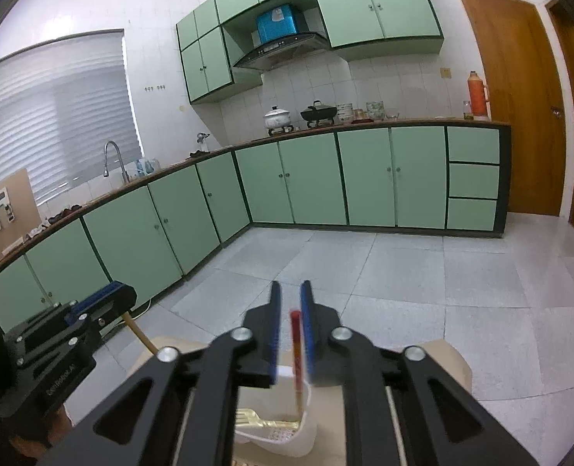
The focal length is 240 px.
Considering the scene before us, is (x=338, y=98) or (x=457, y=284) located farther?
(x=338, y=98)

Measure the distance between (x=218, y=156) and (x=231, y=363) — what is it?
6.421 ft

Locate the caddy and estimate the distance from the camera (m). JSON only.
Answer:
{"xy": [304, 434], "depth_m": 0.166}

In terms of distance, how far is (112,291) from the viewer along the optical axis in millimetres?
136

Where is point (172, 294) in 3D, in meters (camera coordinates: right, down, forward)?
(-0.784, 0.426, 1.461)

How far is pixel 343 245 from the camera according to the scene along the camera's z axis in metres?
1.618

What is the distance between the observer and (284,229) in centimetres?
207.1

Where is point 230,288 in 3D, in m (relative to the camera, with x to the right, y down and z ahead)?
(-0.350, 0.345, 1.428)

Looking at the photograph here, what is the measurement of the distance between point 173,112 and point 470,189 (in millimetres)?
2554

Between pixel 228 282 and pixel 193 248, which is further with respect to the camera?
pixel 193 248

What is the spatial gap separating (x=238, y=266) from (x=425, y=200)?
1364 millimetres

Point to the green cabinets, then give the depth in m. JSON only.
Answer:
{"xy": [366, 179], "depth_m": 1.516}

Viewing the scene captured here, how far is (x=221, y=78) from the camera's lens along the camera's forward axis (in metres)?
1.748

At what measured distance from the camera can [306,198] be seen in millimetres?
1829

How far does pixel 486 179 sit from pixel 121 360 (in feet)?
7.815

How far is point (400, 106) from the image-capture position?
156.9 centimetres

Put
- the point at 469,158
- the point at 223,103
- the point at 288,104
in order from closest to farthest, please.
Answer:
the point at 469,158, the point at 288,104, the point at 223,103

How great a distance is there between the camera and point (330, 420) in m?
0.233

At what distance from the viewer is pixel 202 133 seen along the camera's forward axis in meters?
2.127

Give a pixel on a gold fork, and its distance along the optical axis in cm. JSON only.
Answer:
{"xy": [249, 419], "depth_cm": 16.7}

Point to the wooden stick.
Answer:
[141, 334]
